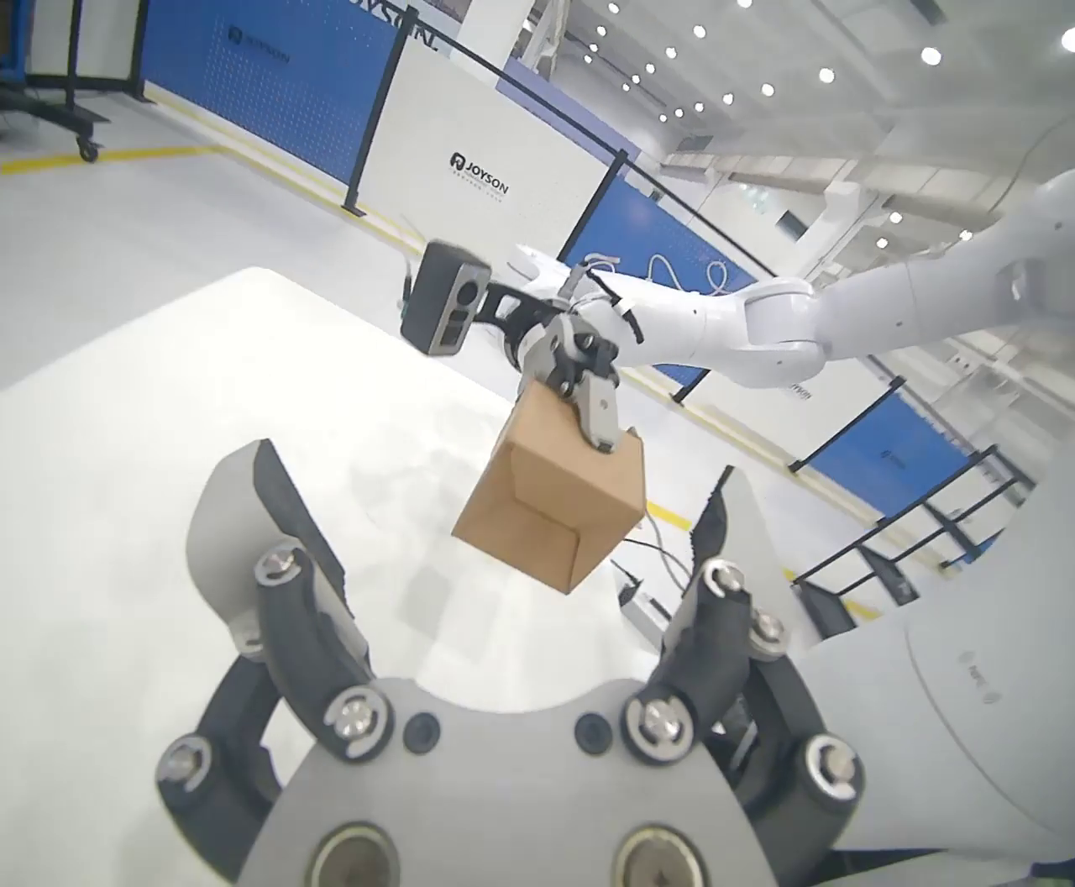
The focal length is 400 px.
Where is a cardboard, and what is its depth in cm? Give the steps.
Location: (550, 506)
Edge pixels: (490, 457), (631, 528)
Apparent size = sqrt((631 - 490)**2 + (528 - 457)**2) = 158 px
Real size ~ 8.0 cm
Distance from the camera = focal length * real size / apparent size = 400 * 8.0 / 158 = 20.3 cm
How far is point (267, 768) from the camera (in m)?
0.07
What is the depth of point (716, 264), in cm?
274.1
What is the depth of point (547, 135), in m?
2.38
